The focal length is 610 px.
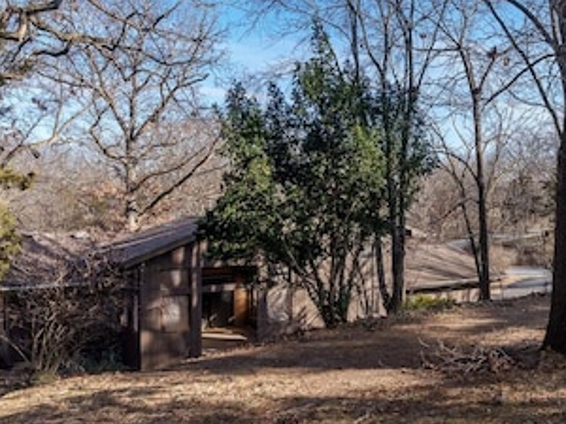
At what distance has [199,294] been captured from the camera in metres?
13.7

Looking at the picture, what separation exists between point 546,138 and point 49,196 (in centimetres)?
2048

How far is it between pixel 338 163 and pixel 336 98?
1046 millimetres

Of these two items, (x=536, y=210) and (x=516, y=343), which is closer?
(x=516, y=343)

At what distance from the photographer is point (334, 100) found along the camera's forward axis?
9815mm

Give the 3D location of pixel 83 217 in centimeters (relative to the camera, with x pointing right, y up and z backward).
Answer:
(-695, -20, -2393)

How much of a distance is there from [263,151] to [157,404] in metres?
4.62

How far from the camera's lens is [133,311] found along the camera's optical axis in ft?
42.1

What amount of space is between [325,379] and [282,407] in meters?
0.90

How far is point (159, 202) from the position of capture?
23.1 metres

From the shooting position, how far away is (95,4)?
33.6ft

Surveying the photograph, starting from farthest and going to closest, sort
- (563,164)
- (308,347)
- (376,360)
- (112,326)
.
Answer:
(112,326) → (308,347) → (376,360) → (563,164)

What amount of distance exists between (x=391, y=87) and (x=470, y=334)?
6.34 meters

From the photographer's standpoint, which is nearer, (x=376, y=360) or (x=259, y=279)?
(x=376, y=360)

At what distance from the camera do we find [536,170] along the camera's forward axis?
88.9ft

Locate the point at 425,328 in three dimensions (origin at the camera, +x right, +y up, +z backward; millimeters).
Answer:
(1891, -1549, -7886)

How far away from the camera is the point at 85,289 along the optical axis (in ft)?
33.6

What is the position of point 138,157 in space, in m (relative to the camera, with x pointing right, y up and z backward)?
(-4.58, 1.81, -21.52)

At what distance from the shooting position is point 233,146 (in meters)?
9.57

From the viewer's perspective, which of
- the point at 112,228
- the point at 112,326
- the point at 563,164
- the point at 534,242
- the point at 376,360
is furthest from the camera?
the point at 534,242

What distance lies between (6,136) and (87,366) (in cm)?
644

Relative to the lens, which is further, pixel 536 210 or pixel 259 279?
pixel 536 210

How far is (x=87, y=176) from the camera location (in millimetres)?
25857
